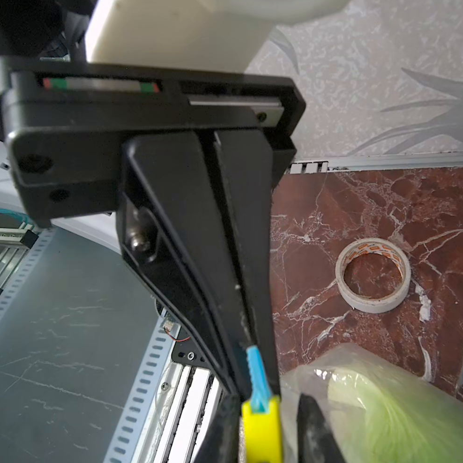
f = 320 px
Still short of the tape roll at 362,247 after the jaws advance 61 centimetres straight ahead?
no
How much lateral travel brings the tool tip in line with the tape roll at 362,247?
Roughly 13.2 centimetres right for the tape roll at 362,247.
